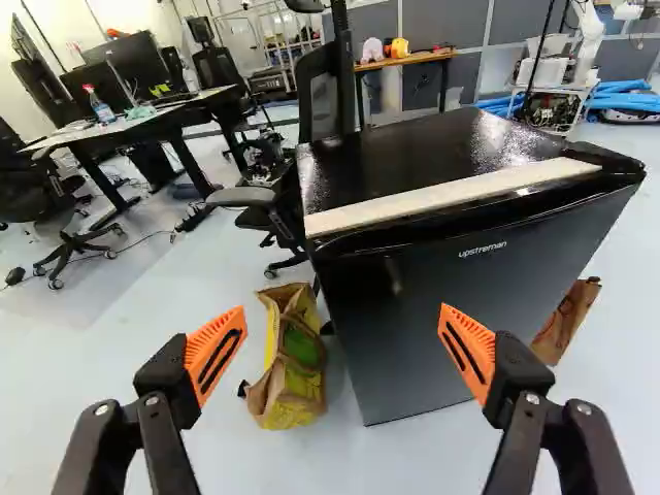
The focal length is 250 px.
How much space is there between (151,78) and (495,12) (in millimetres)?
3052

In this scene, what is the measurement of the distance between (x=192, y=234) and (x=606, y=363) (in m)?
2.431

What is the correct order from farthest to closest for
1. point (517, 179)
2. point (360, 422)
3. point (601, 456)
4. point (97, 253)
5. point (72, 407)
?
point (97, 253) > point (72, 407) > point (360, 422) > point (517, 179) > point (601, 456)

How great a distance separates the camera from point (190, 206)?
201.0cm

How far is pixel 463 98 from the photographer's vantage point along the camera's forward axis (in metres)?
2.792

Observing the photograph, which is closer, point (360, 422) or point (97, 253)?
point (360, 422)

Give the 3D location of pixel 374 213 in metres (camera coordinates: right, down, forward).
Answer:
(0.046, -0.058, 0.329)

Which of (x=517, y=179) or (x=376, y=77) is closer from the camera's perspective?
(x=517, y=179)

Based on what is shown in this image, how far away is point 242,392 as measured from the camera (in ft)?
3.122

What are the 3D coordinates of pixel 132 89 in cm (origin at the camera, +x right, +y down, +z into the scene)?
(-138.0, -112.0, 159.3)

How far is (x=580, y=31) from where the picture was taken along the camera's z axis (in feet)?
5.906

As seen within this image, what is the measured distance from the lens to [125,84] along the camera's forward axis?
1.513 meters

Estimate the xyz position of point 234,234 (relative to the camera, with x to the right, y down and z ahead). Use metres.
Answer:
(-0.783, -0.171, 1.825)

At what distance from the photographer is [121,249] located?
1951 mm

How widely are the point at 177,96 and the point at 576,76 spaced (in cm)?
308.6

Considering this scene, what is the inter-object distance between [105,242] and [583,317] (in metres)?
3.093

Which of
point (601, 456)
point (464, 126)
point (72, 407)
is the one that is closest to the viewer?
point (601, 456)

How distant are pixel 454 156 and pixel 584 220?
8.19 inches

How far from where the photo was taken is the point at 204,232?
6.293 feet

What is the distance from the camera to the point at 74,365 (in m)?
1.177

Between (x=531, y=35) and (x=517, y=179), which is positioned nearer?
(x=517, y=179)

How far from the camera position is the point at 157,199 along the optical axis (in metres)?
2.562

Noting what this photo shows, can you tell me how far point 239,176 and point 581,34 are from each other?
10.511 feet
